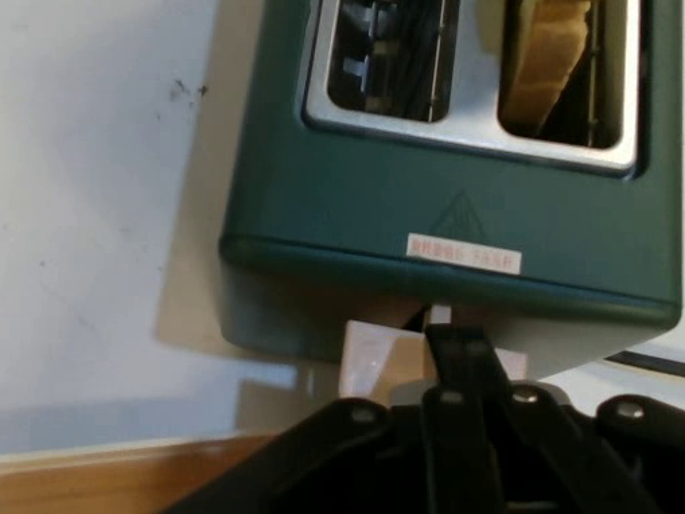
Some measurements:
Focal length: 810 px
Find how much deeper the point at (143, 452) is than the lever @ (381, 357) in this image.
0.115 meters

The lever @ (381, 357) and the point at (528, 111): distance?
0.085 meters

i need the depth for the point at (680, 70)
0.239 meters

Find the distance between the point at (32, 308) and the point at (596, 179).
0.247 meters

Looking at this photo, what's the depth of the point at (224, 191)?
0.378 meters

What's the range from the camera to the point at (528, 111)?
0.242 meters

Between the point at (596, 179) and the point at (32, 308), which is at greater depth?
the point at (32, 308)

